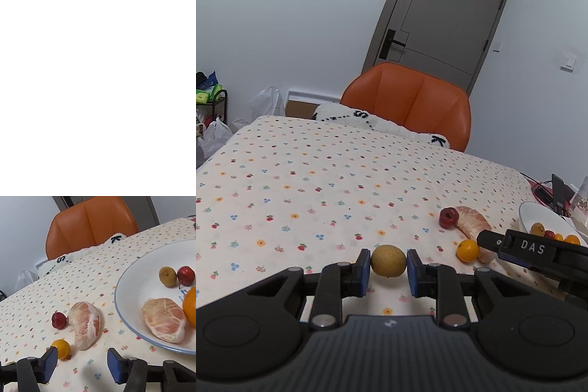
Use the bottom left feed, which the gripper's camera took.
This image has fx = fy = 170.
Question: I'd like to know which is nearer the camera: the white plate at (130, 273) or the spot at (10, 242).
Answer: the white plate at (130, 273)

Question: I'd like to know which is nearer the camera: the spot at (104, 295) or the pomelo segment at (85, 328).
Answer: the pomelo segment at (85, 328)

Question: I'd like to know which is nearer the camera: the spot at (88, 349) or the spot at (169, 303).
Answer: the spot at (169, 303)

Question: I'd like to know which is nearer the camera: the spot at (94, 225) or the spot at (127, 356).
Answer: the spot at (127, 356)

